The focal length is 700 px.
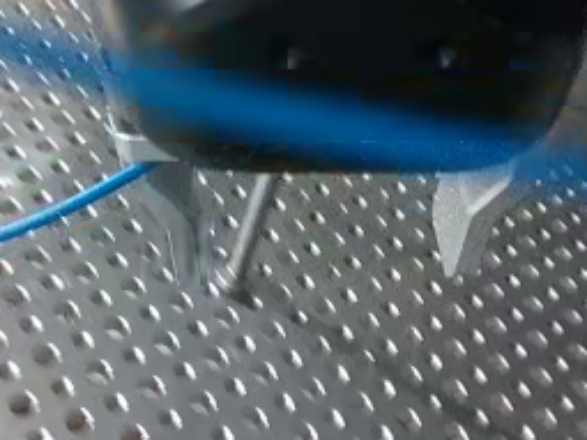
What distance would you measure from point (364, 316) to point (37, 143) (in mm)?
168

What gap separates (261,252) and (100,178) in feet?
0.265

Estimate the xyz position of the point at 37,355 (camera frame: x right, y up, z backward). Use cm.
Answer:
(-9.4, -5.0, -25.5)

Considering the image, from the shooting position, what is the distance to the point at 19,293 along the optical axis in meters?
0.269

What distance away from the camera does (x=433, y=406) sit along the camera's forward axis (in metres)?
0.288

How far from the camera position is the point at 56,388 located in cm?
24.9

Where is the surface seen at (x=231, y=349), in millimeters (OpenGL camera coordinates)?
(-25, -51, -278)

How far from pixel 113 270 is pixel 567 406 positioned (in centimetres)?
20.3

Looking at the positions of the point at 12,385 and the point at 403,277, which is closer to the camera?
the point at 12,385

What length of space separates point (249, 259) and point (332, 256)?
5.2 centimetres

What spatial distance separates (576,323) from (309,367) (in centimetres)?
14.1

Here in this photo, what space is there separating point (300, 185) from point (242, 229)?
78mm

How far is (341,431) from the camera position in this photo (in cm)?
26.9

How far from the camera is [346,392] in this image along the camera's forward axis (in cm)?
28.0

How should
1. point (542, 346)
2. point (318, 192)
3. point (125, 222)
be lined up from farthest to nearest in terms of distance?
point (318, 192)
point (542, 346)
point (125, 222)

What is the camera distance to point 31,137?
1.049 feet

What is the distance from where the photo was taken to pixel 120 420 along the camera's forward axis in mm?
247

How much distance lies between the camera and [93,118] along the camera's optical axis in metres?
0.340

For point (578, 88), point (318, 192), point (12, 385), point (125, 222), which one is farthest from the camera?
point (578, 88)

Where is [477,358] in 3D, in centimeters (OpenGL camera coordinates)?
(8.0, -6.0, -31.0)

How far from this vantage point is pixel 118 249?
29.3 cm

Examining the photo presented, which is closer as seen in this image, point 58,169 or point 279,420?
point 279,420
